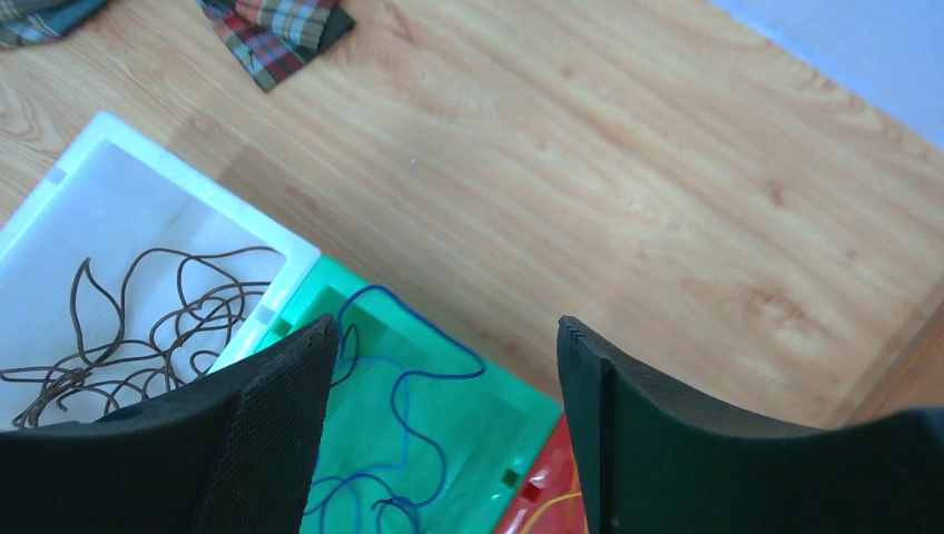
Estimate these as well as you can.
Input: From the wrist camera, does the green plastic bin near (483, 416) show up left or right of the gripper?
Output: right
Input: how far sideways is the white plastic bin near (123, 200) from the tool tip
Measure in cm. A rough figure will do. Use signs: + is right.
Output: -17
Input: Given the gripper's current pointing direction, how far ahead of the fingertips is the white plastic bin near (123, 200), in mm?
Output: 94
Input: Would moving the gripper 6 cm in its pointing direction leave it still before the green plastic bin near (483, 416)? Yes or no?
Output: No.
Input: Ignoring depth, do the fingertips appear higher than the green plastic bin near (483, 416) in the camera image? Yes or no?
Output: Yes.
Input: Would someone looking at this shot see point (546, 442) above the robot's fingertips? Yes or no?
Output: No.
